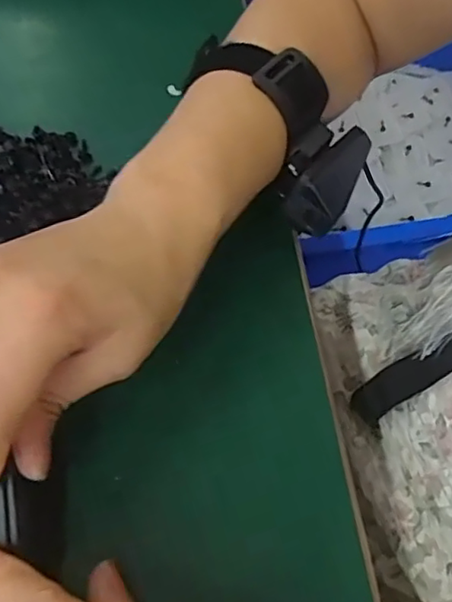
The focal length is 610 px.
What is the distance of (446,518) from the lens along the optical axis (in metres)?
0.313

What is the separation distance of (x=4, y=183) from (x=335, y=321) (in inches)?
9.29

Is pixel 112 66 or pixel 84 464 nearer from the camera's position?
pixel 84 464

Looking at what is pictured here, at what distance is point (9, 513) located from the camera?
0.225 meters

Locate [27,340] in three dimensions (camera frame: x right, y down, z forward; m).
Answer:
(-0.063, 0.012, 0.203)

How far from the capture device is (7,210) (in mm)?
315

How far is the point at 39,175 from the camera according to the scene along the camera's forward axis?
0.332 metres

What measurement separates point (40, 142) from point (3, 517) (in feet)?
0.684

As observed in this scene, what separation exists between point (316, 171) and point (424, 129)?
1.613 ft

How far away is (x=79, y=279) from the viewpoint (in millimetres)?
213

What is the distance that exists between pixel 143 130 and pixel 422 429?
1.039 feet

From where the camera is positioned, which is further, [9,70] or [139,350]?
[9,70]

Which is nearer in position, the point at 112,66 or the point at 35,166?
the point at 35,166

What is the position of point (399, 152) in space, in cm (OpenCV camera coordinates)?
(20.8, -17.8, 70.4)

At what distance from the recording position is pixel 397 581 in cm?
34.0

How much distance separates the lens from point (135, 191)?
0.256m

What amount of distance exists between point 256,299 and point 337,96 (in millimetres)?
121

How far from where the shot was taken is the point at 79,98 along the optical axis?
1.531ft

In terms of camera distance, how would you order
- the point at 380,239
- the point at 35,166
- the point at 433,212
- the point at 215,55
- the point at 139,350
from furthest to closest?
the point at 433,212 > the point at 380,239 > the point at 35,166 > the point at 215,55 > the point at 139,350

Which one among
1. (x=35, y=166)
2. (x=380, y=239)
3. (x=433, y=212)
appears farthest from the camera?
(x=433, y=212)

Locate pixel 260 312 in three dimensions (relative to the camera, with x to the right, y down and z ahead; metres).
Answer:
(0.018, 0.005, 0.310)

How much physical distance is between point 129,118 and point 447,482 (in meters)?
0.353

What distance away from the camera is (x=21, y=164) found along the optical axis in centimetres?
33.3
